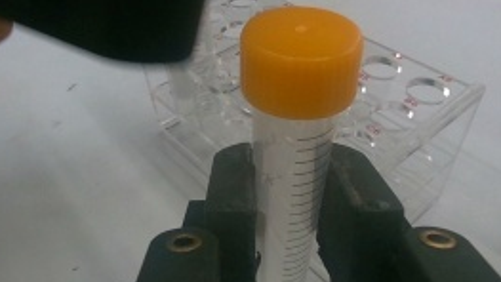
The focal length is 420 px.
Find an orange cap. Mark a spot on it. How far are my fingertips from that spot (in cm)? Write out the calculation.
Where the fingertips would meet: pixel (289, 207), depth ≈ 11.2 cm
Orange cap: pixel (301, 60), depth ≈ 6.1 cm
Forward = object depth − fingertip depth = 6.1 − 11.2 = -5.1 cm
Right of the fingertips ≈ -0.2 cm
Down from the fingertips ≈ -2.5 cm
Distance = √(forward² + right² + down²) = √((-5.1)² + (-0.2)² + (-2.5)²) = 5.7 cm
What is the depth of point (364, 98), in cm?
17.1
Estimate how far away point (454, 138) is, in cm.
25.1
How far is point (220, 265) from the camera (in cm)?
6.9
